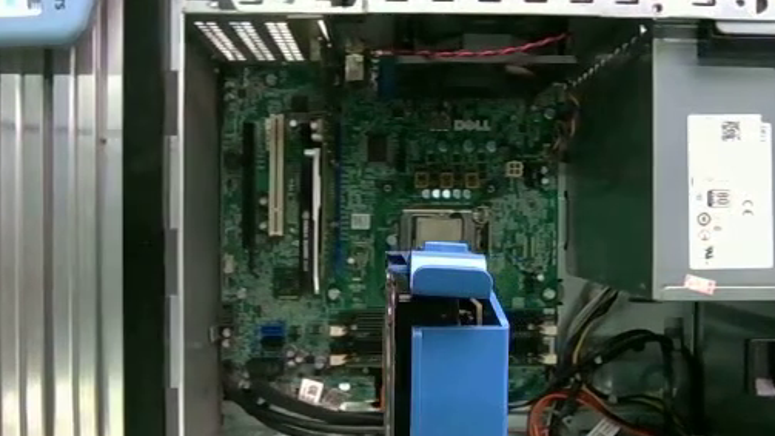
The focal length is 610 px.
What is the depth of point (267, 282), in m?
0.440
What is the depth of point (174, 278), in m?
0.289
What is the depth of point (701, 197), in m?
0.304
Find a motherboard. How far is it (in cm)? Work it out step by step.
Position in the image: (347, 173)
Opposite edges: (222, 234), (558, 234)
Apparent size = 558 - 222 = 336 px
Real size ≈ 24.4 cm
Distance from the camera = focal length * real size / apparent size = 610 * 24.4 / 336 = 44.3 cm
